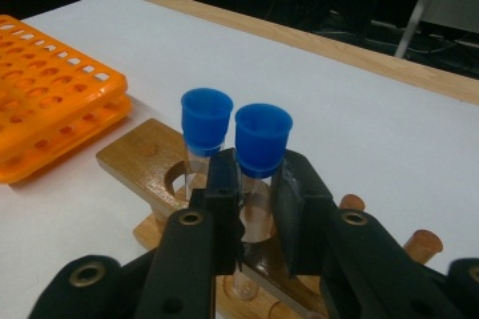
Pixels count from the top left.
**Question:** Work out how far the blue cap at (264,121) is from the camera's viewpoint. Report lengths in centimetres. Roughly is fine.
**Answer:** Approximately 8 centimetres

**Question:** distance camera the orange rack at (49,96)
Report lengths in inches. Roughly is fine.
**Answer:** Approximately 9 inches

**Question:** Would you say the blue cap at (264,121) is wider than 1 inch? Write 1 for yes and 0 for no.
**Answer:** 0

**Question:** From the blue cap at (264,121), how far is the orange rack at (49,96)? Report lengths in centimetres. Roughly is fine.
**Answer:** Approximately 22 centimetres

